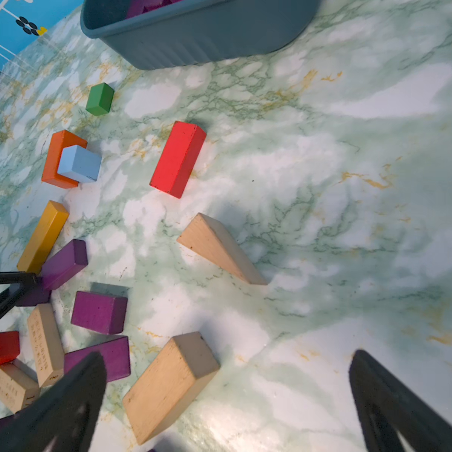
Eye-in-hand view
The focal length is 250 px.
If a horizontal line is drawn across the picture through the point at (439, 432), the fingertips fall above it.
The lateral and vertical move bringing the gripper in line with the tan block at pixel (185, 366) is 0.022 meters left and 0.053 meters down.
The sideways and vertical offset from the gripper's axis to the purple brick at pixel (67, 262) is 0.163 meters left and 0.067 meters down.
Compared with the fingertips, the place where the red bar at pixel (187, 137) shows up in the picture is higher.
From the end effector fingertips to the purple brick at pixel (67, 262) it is 0.234 meters.
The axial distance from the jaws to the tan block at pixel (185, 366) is 0.036 meters.
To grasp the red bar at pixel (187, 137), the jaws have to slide left.
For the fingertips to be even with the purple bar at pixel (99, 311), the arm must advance 0.100 meters.
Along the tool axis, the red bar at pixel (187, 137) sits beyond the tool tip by 0.160 meters.
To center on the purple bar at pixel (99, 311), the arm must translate left.
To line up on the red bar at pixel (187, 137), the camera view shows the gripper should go up.
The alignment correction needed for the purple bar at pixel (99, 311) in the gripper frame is 0.107 meters left and 0.077 meters down.
